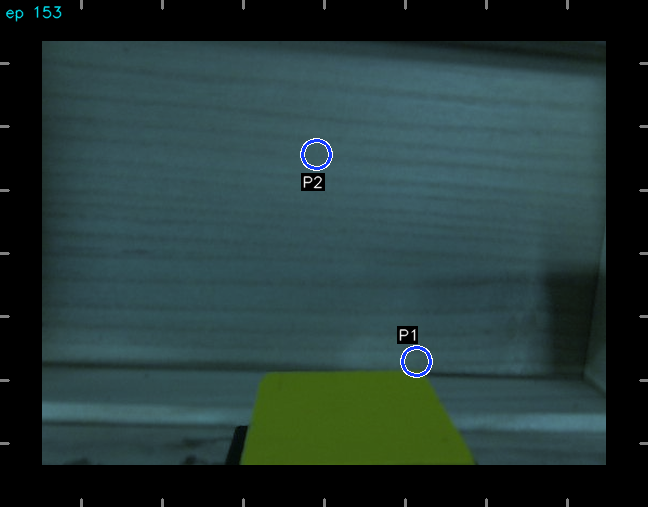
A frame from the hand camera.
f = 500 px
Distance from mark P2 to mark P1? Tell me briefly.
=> 11.0 cm or so.
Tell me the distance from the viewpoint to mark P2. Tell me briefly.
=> Somewhere near 22.7 cm.
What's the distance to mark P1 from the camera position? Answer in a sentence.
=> It's 24.5 cm away.
